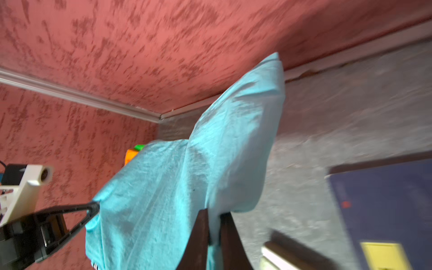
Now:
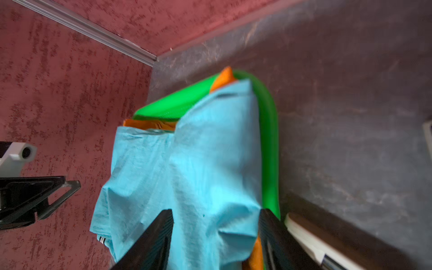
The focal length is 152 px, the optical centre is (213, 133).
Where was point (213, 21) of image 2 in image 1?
[202, 96]
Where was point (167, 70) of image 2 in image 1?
[170, 126]
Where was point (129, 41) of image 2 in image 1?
[139, 107]
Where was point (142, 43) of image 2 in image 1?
[150, 109]
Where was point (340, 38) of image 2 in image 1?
[281, 118]
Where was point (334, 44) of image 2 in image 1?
[278, 121]
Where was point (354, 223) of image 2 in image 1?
[305, 243]
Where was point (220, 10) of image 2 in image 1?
[206, 92]
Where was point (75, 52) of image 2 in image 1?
[98, 123]
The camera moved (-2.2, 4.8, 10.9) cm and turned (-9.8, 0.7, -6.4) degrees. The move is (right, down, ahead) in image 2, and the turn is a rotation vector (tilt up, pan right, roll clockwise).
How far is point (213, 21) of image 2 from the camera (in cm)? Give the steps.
Same point in image 1: (202, 96)
Lens distortion: small, but non-square pixels can throw off triangulation
Depth ≈ 35.0 cm
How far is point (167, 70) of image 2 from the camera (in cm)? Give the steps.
Same point in image 1: (170, 126)
Lens distortion: small, but non-square pixels can throw off triangulation
Depth ≈ 52.4 cm
